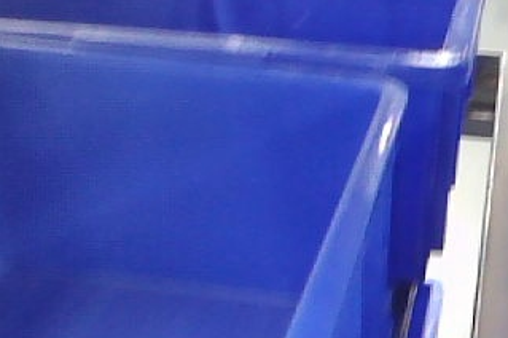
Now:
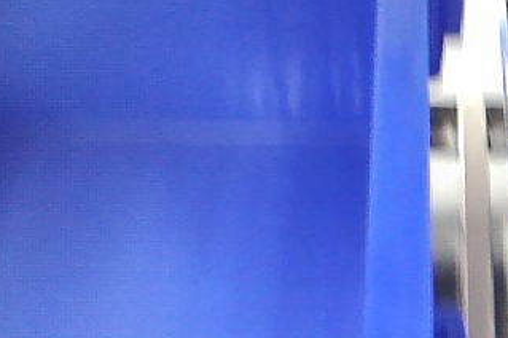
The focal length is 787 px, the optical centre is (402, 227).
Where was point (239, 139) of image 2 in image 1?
[234, 302]
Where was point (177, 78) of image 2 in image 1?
[196, 252]
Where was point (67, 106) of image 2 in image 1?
[110, 268]
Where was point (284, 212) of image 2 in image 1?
out of view
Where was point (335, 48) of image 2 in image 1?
[315, 237]
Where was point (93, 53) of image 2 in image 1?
[138, 227]
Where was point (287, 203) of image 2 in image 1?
out of view
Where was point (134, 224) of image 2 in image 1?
out of view
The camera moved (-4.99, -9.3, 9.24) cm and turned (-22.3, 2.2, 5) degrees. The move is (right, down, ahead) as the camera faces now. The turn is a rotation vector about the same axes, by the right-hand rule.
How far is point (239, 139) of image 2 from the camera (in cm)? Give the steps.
Same point in image 1: (234, 302)
Lens distortion: small
With the camera's turn undone = (234, 302) rotated by (22.3, -2.2, -5) degrees = (189, 5)
Shift in y = 5 − 139 = -134 px
Pixels from centre = 5 − 227 = -222 px
Depth = (focal length × move down − pixels from centre × move ahead) ÷ shift = (787 × (-9.3) − (-222) × 9.24) ÷ (-134) = (-7319.1 − (-2051.28)) ÷ (-134) = -5267.82 ÷ (-134) = 39.3 cm
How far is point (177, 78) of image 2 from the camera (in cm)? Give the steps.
Same point in image 1: (196, 252)
Lens distortion: small
With the camera's turn undone = (196, 252) rotated by (22.3, -2.2, -5) degrees = (138, -47)
Shift in y = -47 − 78 = -125 px
Pixels from centre = -47 − 227 = -274 px
Depth = (focal length × move down − pixels from centre × move ahead) ÷ shift = (787 × (-9.3) − (-274) × 9.24) ÷ (-125) = (-7319.1 − (-2531.76)) ÷ (-125) = -4787.34 ÷ (-125) = 38.3 cm
